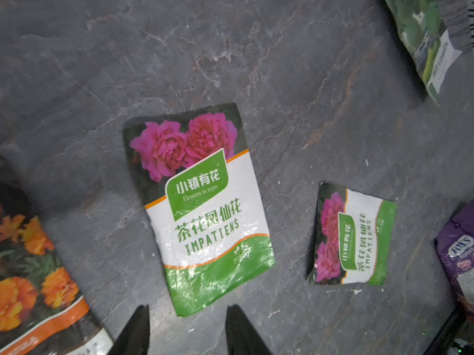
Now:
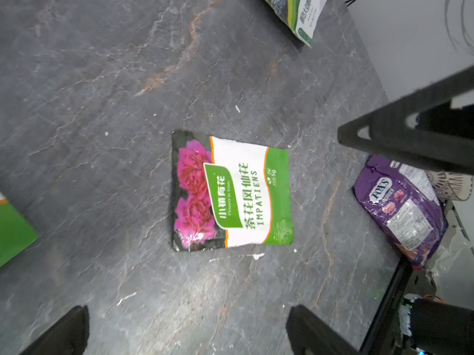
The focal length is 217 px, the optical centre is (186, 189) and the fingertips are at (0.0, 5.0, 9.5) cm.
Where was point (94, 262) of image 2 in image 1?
[260, 284]
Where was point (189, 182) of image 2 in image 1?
[329, 229]
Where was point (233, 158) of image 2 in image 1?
[357, 208]
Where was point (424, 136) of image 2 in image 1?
out of view
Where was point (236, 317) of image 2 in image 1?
[335, 337]
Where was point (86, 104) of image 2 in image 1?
[270, 156]
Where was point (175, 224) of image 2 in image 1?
[314, 262]
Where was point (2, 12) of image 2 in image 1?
[229, 75]
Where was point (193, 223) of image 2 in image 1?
[327, 263]
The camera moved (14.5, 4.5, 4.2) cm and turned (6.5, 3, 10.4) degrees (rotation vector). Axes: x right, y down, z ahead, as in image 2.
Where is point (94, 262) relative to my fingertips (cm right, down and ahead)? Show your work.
In image 1: (260, 284)
Lens distortion: small
Without the rotation = (260, 284) rotated by (-6.5, -3, -10.4) degrees = (270, 298)
Disparity in x = 270 - 94 = 176 px
Pixels from centre = 270 - 186 = 84 px
Depth = (focal length * move right - pixels from centre * move ahead) / disparity = (217 * 14.5 - 84 * 4.2) / 176 = (3146.5 - 352.8) / 176 = 2793.7 / 176 = 15.9 cm
Right of the camera ≈ -6.7 cm
Down from the camera ≈ 4.9 cm
From the fingertips = (right, down, depth) - fingertips = (-6.7, 4.9, 15.9) - (0.0, 5.0, 9.5) = (-6.7, -0.1, 6.4) cm
If I closed now, would that point be between the fingertips? no
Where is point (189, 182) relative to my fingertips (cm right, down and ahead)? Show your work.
In image 1: (329, 229)
Lens distortion: small
Without the rotation = (329, 229) rotated by (-6.5, -3, -10.4) degrees = (323, 228)
Disparity in x = 323 - 189 = 134 px
Pixels from centre = 323 - 186 = 137 px
Depth = (focal length * move right - pixels from centre * move ahead) / disparity = (217 * 14.5 - 137 * 4.2) / 134 = (3146.5 - 575.4) / 134 = 2571.1 / 134 = 19.2 cm
Right of the camera = (x - centre x) * depth / focal length = (189 - 186) * 19.2 / 217 = 0.3 cm
Down from the camera = (y - centre y) * depth / focal length = (182 - 189) * 19.2 / 217 = -0.6 cm
From the fingertips = (right, down, depth) - fingertips = (0.3, -0.6, 19.2) - (0.0, 5.0, 9.5) = (0.3, -5.6, 9.7) cm
If I closed now, would that point be between the fingertips? no
